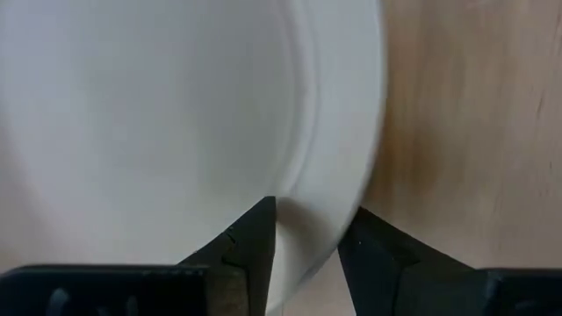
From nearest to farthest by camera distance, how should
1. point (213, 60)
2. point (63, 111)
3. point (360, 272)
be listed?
1. point (360, 272)
2. point (213, 60)
3. point (63, 111)

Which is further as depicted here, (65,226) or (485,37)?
(65,226)

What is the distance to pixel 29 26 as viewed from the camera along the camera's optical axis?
12.0cm

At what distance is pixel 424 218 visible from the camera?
0.338ft

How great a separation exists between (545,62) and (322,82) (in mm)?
66

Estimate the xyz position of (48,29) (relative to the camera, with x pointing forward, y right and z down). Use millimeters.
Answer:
(119, -99, -55)

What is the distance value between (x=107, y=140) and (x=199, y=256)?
91mm

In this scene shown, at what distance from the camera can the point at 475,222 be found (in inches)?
3.91

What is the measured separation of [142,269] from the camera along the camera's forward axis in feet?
0.116

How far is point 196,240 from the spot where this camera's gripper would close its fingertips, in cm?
5.3

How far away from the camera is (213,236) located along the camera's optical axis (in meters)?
0.123

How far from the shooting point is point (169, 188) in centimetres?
12.3

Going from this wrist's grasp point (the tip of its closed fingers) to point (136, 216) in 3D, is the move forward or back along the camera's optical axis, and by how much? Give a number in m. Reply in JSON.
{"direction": "forward", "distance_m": 0.021}

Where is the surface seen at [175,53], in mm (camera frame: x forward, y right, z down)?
(108, -41, -41)

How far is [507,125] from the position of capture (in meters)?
0.090

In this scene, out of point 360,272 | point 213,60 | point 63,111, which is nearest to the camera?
point 360,272

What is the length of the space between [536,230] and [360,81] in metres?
0.079

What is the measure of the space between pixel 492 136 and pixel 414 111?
0.026 m

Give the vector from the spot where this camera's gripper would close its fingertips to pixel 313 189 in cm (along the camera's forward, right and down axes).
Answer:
(-0.9, 0.1, -0.9)

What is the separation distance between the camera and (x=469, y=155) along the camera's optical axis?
0.095m

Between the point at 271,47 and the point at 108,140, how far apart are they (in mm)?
83

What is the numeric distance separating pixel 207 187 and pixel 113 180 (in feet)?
0.154

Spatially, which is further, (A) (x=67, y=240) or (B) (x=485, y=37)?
(A) (x=67, y=240)

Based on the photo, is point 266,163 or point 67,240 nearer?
point 266,163

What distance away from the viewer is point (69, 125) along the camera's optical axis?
12.7 cm

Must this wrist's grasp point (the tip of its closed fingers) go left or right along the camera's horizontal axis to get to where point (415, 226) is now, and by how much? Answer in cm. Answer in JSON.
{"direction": "right", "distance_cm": 3.9}

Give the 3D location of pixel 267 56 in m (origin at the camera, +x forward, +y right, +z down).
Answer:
(0.101, -0.005, -0.037)
